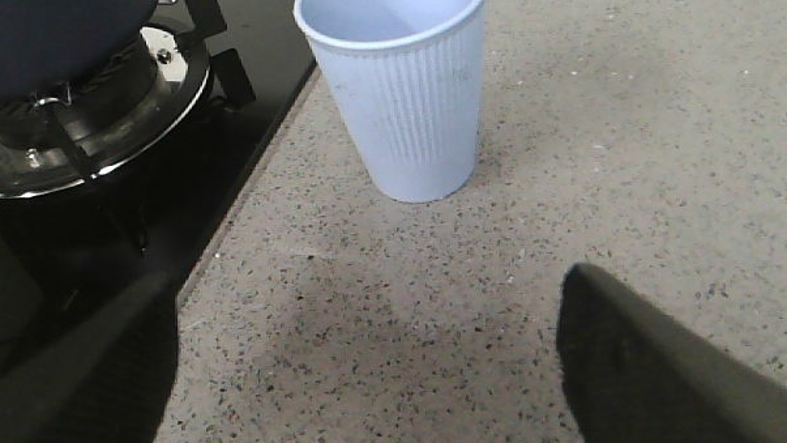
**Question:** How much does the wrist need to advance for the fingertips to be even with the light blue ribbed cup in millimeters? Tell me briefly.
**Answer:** Estimated 149 millimeters.

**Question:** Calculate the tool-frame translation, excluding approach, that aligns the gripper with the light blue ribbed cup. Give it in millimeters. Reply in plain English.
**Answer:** Needs 13 millimeters right and 0 millimeters up to point at the light blue ribbed cup.

